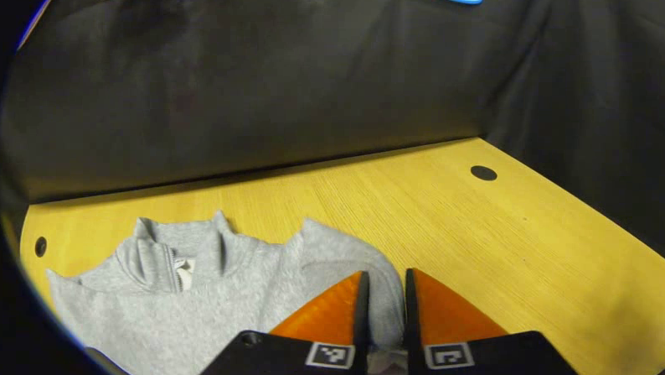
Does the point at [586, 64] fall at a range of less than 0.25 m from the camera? no
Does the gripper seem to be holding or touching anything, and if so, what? Grey fabric, it seems
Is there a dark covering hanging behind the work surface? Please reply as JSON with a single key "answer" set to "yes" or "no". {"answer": "yes"}
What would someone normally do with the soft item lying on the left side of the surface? Wear it to keep warm
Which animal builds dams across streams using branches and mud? The beaver
